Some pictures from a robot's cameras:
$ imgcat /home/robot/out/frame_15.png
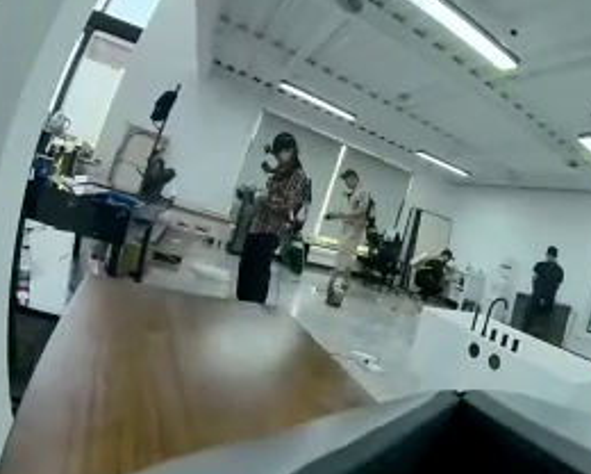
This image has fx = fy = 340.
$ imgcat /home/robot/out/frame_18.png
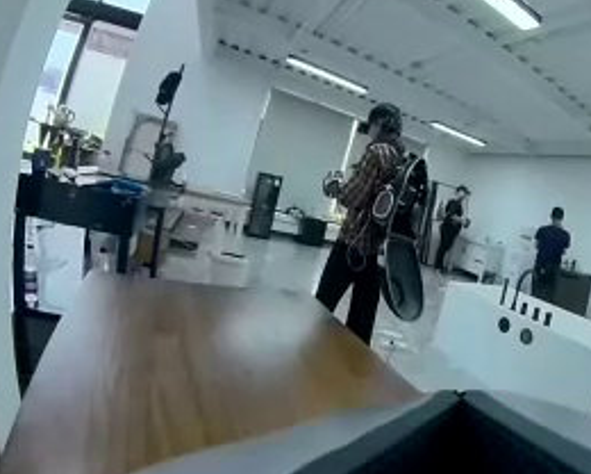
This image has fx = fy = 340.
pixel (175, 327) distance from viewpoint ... 0.72 m
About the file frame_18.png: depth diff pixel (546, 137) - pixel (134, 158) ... -1.42 m
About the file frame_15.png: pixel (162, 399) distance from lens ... 0.55 m
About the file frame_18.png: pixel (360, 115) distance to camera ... 4.92 m
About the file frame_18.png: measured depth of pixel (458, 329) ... 2.34 m
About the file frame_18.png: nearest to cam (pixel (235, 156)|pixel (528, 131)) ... pixel (528, 131)
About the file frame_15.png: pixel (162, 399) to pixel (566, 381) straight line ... 1.91 m
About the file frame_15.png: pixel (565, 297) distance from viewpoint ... 3.61 m
